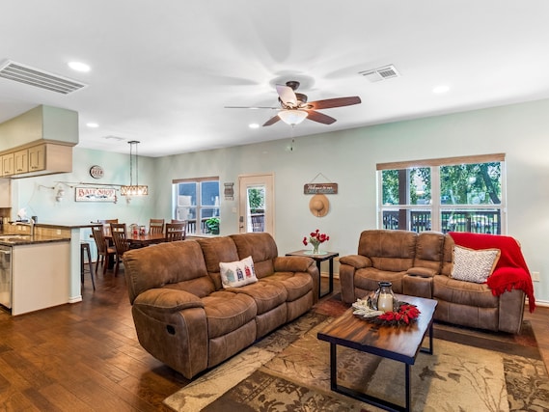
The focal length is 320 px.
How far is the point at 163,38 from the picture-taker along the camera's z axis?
247 cm

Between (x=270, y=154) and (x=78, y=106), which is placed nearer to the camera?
(x=78, y=106)

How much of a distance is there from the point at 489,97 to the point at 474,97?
19 centimetres

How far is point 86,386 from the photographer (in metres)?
2.36

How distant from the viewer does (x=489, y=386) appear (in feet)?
7.55

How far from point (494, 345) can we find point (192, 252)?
3035 millimetres

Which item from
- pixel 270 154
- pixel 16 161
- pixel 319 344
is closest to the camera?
pixel 319 344

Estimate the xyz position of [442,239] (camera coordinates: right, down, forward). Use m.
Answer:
(2.17, 0.44, 4.12)

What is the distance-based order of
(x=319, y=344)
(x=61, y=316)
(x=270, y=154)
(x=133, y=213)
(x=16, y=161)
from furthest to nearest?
(x=133, y=213) > (x=270, y=154) > (x=16, y=161) > (x=61, y=316) > (x=319, y=344)

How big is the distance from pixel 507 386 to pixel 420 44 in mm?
2687

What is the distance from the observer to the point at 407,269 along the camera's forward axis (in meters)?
4.10

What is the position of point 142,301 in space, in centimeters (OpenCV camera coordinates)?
(-107, 77, 259)

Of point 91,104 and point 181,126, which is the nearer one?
point 91,104

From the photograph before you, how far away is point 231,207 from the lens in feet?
23.0

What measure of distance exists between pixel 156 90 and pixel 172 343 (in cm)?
266

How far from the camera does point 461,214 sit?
4.65 m

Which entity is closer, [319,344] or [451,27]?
[451,27]

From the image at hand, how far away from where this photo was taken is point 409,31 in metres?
2.41

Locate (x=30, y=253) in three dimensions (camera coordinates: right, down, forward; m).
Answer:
(-3.07, 0.60, 4.04)

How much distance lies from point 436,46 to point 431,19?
1.45 ft

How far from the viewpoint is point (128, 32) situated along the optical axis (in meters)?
2.39

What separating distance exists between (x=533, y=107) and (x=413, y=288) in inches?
110

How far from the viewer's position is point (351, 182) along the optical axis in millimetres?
5404
